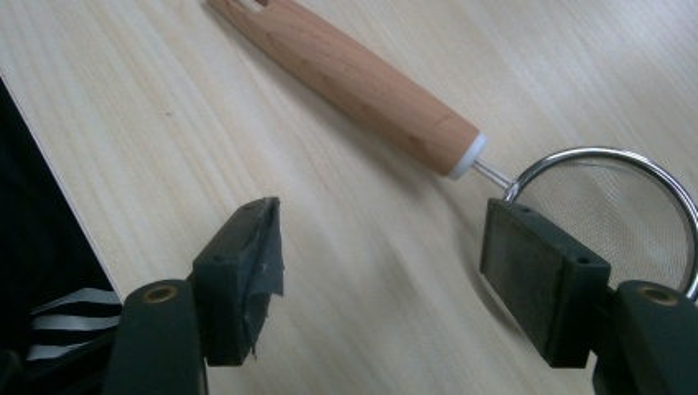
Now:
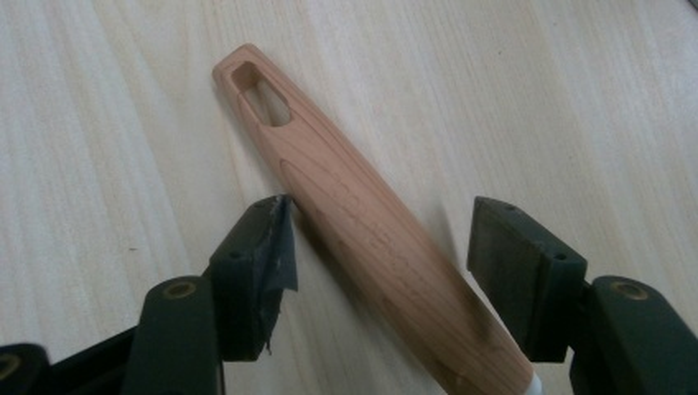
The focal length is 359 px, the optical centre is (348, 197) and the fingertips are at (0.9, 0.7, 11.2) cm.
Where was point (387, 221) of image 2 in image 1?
[354, 53]
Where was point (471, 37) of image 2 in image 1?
out of view
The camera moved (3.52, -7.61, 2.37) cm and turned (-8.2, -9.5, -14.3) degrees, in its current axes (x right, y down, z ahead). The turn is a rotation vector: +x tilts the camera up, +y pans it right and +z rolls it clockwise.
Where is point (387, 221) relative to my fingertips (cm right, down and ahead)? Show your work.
In image 1: (354, 53)
Lens distortion: small
With the camera's turn undone = (354, 53) rotated by (8.2, 9.5, 14.3) degrees = (463, -1)
Disparity in y = -1 − 221 = -222 px
Pixels from centre = -1 − 197 = -198 px
Depth = (focal length × move down − pixels from centre × move ahead) ÷ disparity = (359 × (-7.61) − (-198) × 2.37) ÷ (-222) = (-2731.99 − (-469.26)) ÷ (-222) = -2262.73 ÷ (-222) = 10.2 cm
Right of the camera = (x − centre x) × depth ÷ focal length = (387 − 348) × 10.2 ÷ 359 = 1.1 cm
Down from the camera = (y − centre y) × depth ÷ focal length = (221 − 197) × 10.2 ÷ 359 = 0.7 cm
From the fingertips = (right, down, depth) − fingertips = (1.1, 0.7, 10.2) − (0.9, 0.7, 11.2) = (0.2, 0.0, -1.0) cm
Between the fingers? yes
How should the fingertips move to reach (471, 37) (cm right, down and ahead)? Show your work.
In image 1: out of view, so can't triangulate
Depth by eye ≈ 12.5 cm
Right of the camera = (x − centre x) × depth ÷ focal length = (471 − 348) × 12.5 ÷ 359 = 4.3 cm
Down from the camera = (y − centre y) × depth ÷ focal length = (37 − 197) × 12.5 ÷ 359 = -5.6 cm
From the fingertips = (right, down, depth) − fingertips = (4.3, -5.6, 12.5) − (0.9, 0.7, 11.2) = (3.4, -6.3, 1.3) cm
Between the fingers? no
